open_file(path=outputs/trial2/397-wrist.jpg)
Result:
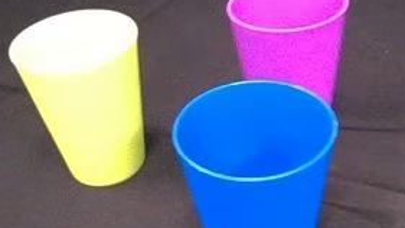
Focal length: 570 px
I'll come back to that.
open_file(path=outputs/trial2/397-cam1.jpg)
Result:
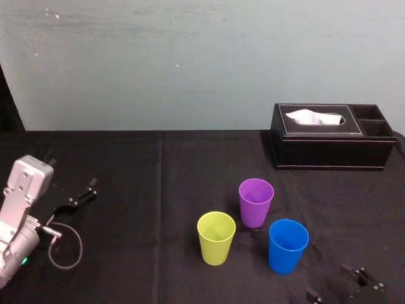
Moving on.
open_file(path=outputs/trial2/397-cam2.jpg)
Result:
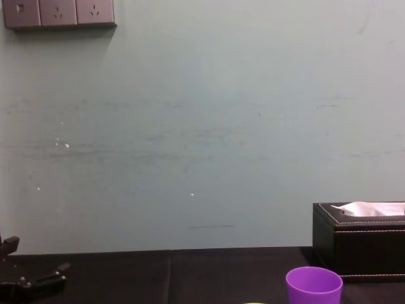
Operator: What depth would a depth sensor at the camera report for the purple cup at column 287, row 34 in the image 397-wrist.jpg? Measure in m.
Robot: 0.277 metres.
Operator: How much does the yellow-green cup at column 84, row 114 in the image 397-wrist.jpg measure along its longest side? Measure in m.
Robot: 0.095 metres.
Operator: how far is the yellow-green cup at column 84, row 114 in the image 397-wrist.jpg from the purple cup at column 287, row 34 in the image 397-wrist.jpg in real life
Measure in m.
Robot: 0.108 metres.
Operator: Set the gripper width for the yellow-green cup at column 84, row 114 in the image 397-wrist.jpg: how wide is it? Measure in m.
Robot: 0.053 metres.
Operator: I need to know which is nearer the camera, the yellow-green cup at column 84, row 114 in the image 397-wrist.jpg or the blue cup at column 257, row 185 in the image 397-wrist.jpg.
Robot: The blue cup.
